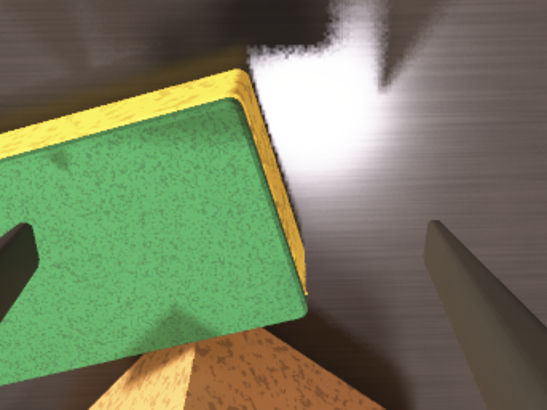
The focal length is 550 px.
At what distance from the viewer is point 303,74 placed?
0.158 m

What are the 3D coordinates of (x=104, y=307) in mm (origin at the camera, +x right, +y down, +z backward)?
(-48, 29, -160)

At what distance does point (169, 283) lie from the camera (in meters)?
0.155

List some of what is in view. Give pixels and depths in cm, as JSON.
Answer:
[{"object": "sponge", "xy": [114, 227], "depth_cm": 14.6}]

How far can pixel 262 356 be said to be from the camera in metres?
0.192

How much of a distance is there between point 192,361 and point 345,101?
9.0cm

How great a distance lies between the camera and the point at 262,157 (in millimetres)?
145

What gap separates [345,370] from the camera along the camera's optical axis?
21.5 centimetres

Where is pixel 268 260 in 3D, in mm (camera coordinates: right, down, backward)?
(-1, 15, -151)

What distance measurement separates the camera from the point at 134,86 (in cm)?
16.1

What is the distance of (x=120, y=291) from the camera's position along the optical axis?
0.157 meters

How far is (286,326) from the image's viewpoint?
0.670 ft

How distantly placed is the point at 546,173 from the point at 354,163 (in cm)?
6.2
